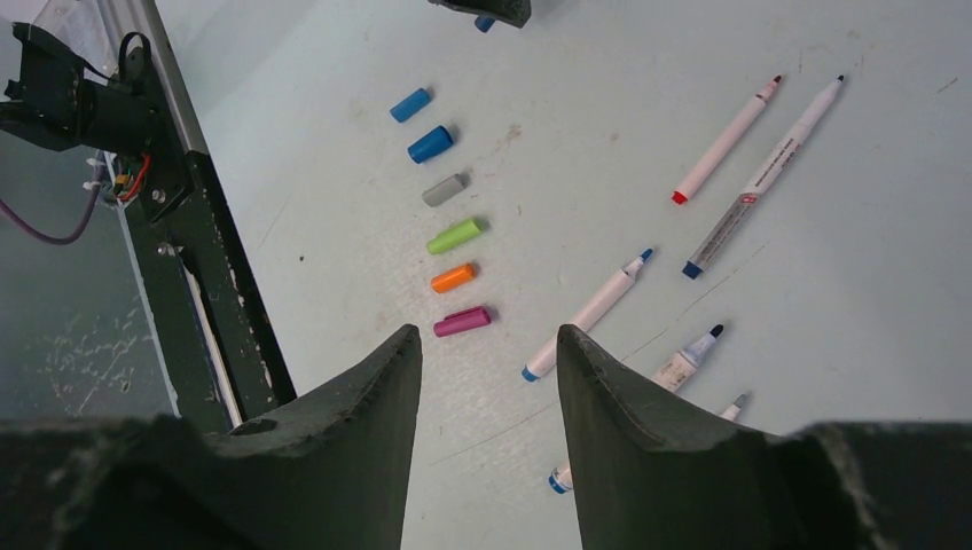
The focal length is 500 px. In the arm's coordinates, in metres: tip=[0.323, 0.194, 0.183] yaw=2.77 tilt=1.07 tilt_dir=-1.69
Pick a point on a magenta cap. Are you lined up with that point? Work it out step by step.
Magenta cap: pixel (462, 321)
Going straight down, the gripper lands at: (609, 337)
Offset right in the picture ≈ -0.097 m
Offset up in the picture ≈ 0.013 m
Picture right, in the arm's axes = (cos(yaw), sin(yaw)) = (cos(2.77), sin(2.77)) = (-0.932, 0.363)
Picture up, in the arm's axes = (-sin(yaw), cos(yaw)) = (-0.363, -0.932)
Move = offset right × picture right + offset up × picture up = -0.097 × (-0.932, 0.363) + 0.013 × (-0.363, -0.932) = (0.086, -0.047) m
Goal = tip + move = (0.323, 0.194) + (0.086, -0.047) = (0.409, 0.147) m
Distance to move = √(0.086² + (-0.047)²) = 0.098 m
Lined up (within 0.02 m)? 0.098 ≥ 0.02, so no
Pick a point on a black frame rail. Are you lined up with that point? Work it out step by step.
Black frame rail: pixel (195, 252)
Going straight down, the gripper lands at: (609, 337)
Offset right in the picture ≈ -0.395 m
Offset up in the picture ≈ 0.088 m
Picture right, in the arm's axes = (cos(yaw), sin(yaw)) = (cos(2.77), sin(2.77)) = (-0.932, 0.363)
Picture up, in the arm's axes = (-sin(yaw), cos(yaw)) = (-0.363, -0.932)
Move = offset right × picture right + offset up × picture up = -0.395 × (-0.932, 0.363) + 0.088 × (-0.363, -0.932) = (0.336, -0.225) m
Goal = tip + move = (0.323, 0.194) + (0.336, -0.225) = (0.659, -0.031) m
Distance to move = √(0.336² + (-0.225)²) = 0.404 m
Lined up (within 0.02 m)? 0.404 ≥ 0.02, so no
